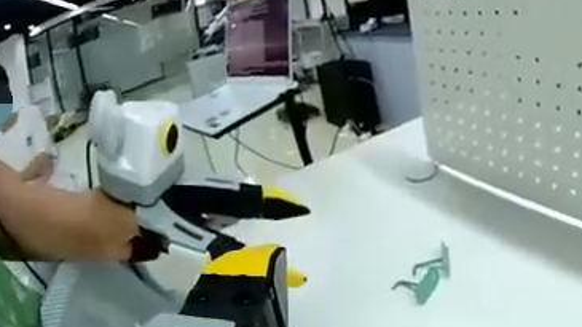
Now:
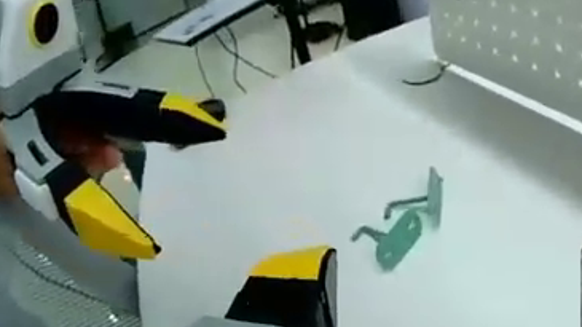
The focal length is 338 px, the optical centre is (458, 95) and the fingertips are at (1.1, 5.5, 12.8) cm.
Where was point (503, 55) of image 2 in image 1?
[485, 162]
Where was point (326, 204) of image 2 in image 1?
[361, 262]
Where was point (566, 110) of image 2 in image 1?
[539, 201]
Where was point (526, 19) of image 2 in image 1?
[506, 139]
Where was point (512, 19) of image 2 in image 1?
[493, 138]
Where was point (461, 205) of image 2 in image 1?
[464, 264]
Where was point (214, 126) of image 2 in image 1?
[305, 207]
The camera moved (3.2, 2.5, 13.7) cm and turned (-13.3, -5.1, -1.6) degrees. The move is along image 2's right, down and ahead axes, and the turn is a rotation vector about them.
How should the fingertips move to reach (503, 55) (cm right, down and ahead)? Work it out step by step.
Match in image 1: (485, 162)
Lens distortion: small
With the camera's turn undone = (485, 162) rotated by (13.3, 5.1, 1.6) degrees = (514, 84)
Parallax in y = 84 - 55 = 29 px
Pixels from centre = 84 - 95 = -11 px
Depth = (focal length · move down - pixels from centre · move ahead) / parallax = (338 · 2.5 - (-11) · 13.7) / 29 = (845 - (-150.7)) / 29 = 995.7 / 29 = 34.3 cm
Right of the camera = (x - centre x) · depth / focal length = (503 - 458) · 34.3 / 338 = 4.6 cm
Down from the camera = (y - centre y) · depth / focal length = (55 - 95) · 34.3 / 338 = -4.1 cm
Offset = (right, down, depth) - fingertips = (4.6, -4.1, 34.3) - (1.1, 5.5, 12.8) = (3.5, -9.6, 21.5) cm
Would closing now pinch that exact spot? no
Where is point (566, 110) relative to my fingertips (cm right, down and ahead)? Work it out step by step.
Match in image 1: (539, 201)
Lens distortion: too large to triangulate
Depth ≈ 30.0 cm
Right of the camera ≈ 10.0 cm
Down from the camera ≈ 1.5 cm
Offset = (right, down, depth) - fingertips = (10.0, 1.5, 30.0) - (1.1, 5.5, 12.8) = (8.9, -4.0, 17.2) cm
Would closing now pinch that exact spot? no
